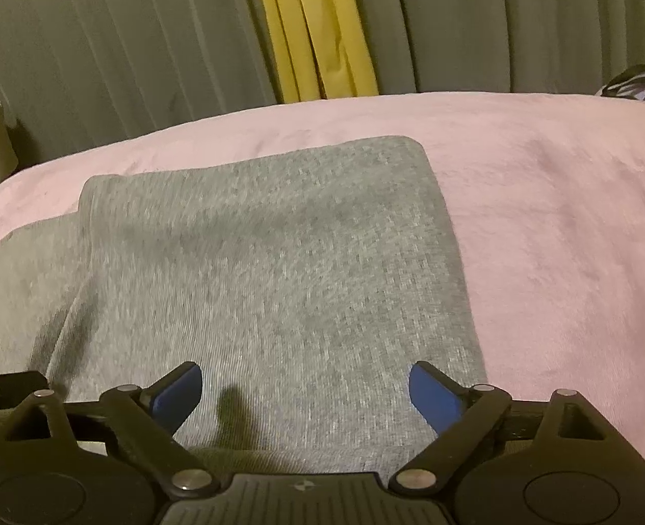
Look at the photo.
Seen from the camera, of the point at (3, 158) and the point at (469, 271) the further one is the point at (3, 158).
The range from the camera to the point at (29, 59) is 1.13 m.
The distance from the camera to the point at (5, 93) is 1.24 m.
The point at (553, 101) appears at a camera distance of 0.39 m.
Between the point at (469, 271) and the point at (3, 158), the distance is 1.93 m.
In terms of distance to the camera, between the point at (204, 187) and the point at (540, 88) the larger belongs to the point at (540, 88).
